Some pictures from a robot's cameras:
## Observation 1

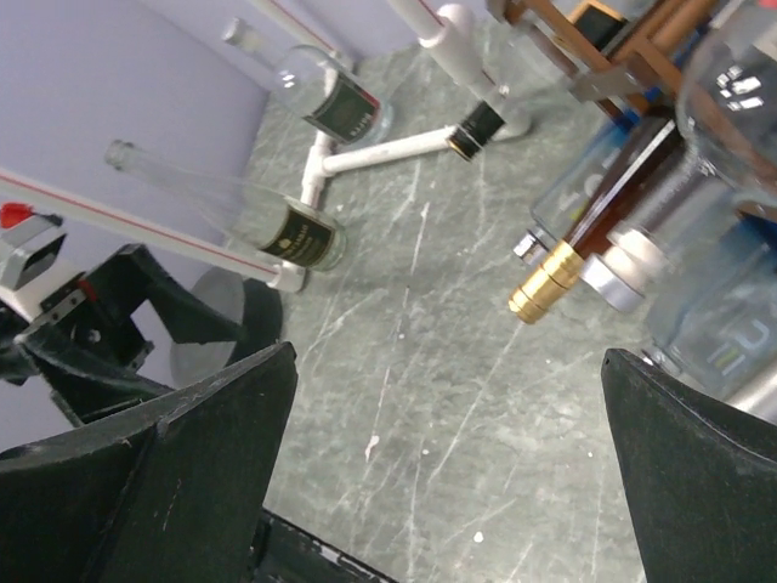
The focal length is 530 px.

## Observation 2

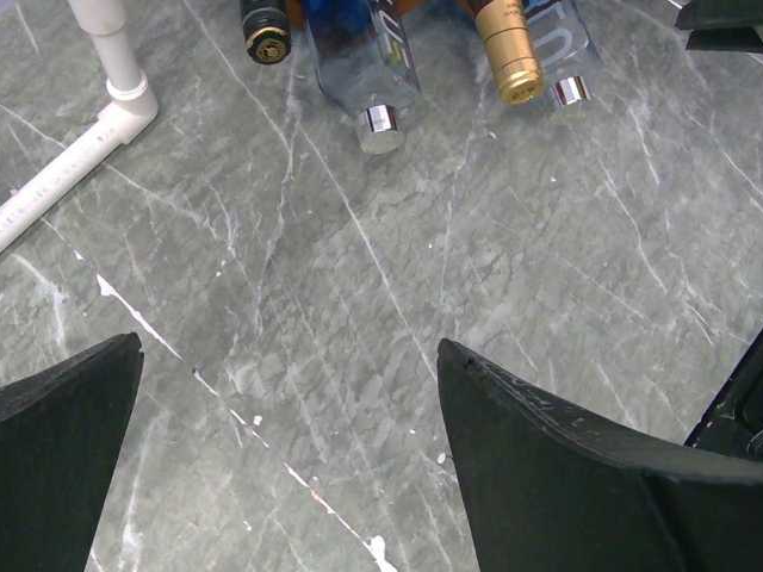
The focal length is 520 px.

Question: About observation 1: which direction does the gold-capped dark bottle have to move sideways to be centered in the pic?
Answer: left

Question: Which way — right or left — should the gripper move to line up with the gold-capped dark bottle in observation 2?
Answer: left

